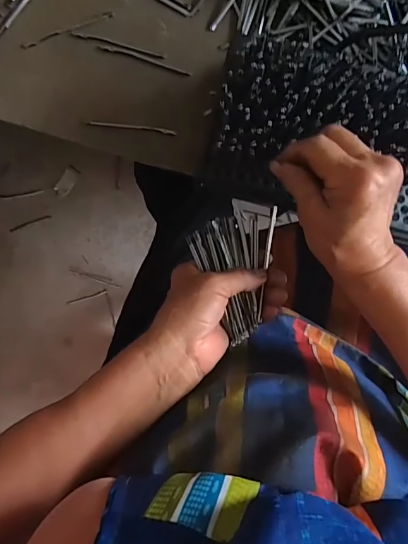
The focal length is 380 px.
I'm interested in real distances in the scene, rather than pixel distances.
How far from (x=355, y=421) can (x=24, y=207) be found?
0.900 m

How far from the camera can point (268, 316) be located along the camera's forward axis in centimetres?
34.2

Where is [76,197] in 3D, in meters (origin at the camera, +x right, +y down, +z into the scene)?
(-0.310, -0.182, 0.936)

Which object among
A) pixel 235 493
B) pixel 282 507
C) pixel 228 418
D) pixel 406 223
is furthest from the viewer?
pixel 406 223

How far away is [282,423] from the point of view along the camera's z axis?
0.269 meters

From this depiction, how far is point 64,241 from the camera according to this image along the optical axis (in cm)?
94.1

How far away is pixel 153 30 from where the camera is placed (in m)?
0.440

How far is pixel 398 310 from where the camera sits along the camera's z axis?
28.2cm

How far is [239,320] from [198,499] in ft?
0.544

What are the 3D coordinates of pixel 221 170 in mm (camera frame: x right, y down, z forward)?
(17, -99, 373)

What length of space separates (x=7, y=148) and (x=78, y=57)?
0.597 m

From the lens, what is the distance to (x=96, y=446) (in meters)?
0.285

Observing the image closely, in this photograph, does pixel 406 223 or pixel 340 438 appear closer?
pixel 340 438

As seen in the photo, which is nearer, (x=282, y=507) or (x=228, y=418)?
(x=282, y=507)

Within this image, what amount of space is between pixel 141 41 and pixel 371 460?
1.533ft

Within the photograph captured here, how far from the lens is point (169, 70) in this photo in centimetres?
44.3

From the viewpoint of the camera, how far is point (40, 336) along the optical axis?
962 millimetres

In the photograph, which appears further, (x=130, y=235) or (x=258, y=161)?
(x=130, y=235)

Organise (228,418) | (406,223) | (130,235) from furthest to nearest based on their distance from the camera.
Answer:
(130,235)
(406,223)
(228,418)

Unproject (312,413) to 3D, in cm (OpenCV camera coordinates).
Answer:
(7.9, 10.2, 27.8)

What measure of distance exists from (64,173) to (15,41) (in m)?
0.518

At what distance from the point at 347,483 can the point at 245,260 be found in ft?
0.617

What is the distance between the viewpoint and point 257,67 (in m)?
0.326
